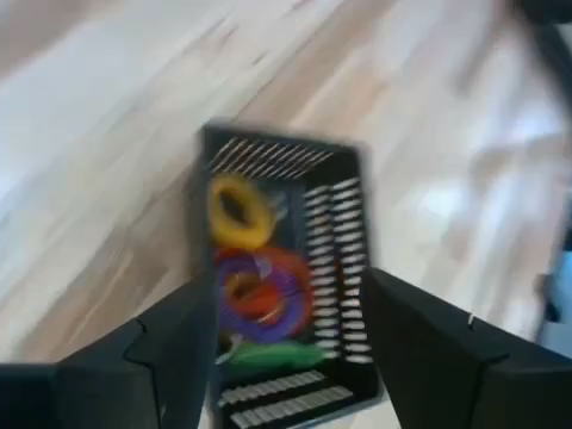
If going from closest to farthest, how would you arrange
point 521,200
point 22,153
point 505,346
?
point 505,346, point 22,153, point 521,200

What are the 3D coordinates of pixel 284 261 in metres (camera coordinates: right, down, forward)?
(-0.002, 0.027, 0.223)

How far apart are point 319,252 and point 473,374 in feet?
0.669

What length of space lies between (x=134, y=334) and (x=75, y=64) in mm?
193

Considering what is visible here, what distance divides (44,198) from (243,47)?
0.164 metres

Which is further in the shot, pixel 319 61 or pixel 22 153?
pixel 319 61

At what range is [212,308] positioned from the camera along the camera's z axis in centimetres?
8.9

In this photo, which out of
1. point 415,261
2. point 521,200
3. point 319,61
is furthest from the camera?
point 521,200

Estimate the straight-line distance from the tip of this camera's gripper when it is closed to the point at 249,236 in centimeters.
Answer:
10.9

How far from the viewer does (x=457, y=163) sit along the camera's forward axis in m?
0.399

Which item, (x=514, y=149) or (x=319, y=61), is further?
(x=514, y=149)

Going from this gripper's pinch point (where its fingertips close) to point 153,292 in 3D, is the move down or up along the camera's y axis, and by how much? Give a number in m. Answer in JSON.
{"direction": "down", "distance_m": 0.024}

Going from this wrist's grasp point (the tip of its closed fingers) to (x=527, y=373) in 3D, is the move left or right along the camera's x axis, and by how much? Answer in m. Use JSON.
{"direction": "right", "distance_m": 0.029}

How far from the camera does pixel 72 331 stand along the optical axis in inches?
7.31

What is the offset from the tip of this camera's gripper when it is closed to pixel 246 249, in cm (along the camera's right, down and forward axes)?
(-2.5, 0.0, 10.6)

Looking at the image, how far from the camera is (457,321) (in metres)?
0.075

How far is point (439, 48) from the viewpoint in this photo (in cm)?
40.7

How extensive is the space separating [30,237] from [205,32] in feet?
0.545

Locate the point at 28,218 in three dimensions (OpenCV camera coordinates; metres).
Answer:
(-0.127, 0.002, 0.181)

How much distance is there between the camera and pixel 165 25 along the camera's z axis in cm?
23.6

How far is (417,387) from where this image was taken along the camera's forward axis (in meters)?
0.078

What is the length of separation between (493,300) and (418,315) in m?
0.383

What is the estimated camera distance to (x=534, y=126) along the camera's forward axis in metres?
0.507

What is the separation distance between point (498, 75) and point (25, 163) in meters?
0.497

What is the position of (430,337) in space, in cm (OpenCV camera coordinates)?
(2.7, 2.3, 7.3)

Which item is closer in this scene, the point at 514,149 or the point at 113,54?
the point at 113,54

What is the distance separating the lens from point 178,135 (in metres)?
0.232
